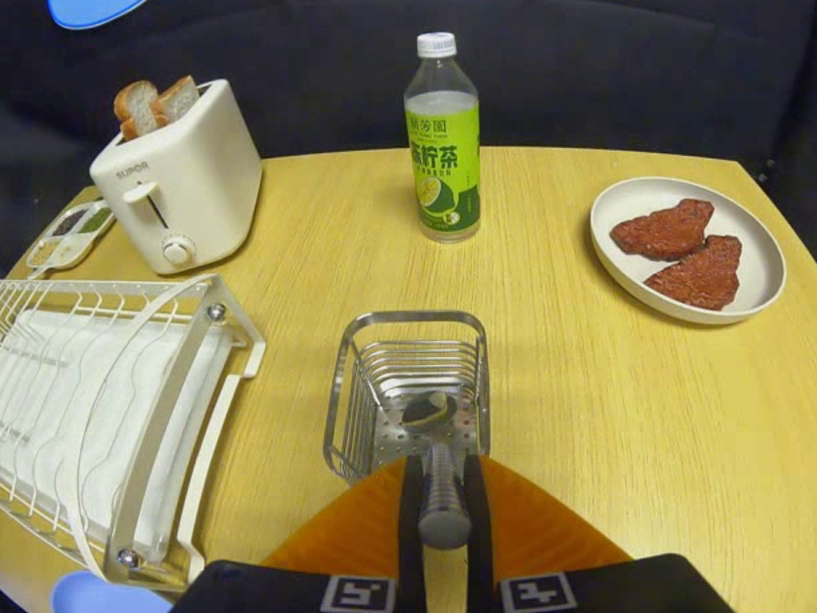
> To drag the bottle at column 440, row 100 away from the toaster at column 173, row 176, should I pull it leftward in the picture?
no
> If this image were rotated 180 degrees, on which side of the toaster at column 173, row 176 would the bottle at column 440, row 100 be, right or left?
left
